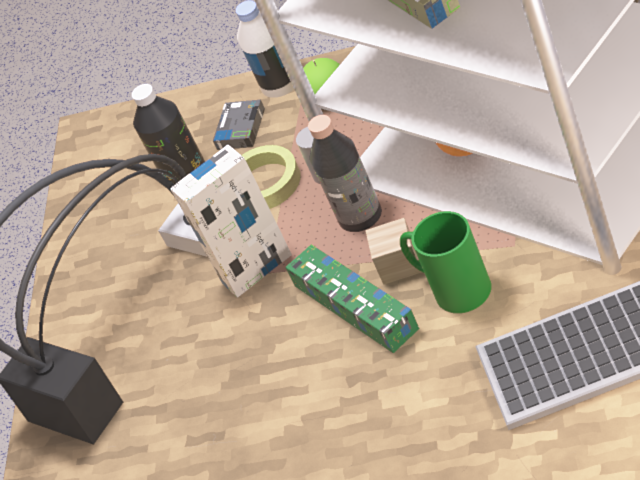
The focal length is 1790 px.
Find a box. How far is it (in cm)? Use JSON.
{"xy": [231, 220], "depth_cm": 228.3}
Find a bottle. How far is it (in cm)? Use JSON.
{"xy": [164, 131], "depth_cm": 246.2}
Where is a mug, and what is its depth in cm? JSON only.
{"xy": [449, 261], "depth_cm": 214.6}
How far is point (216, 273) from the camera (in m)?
2.399
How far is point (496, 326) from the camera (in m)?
2.184
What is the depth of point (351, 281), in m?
2.253
